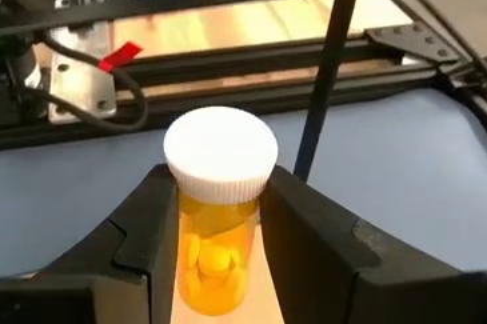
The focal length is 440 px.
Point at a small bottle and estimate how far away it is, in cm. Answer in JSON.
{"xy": [219, 139], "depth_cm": 10.3}
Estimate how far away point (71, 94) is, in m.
0.339
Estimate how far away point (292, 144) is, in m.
0.325
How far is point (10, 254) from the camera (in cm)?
26.1
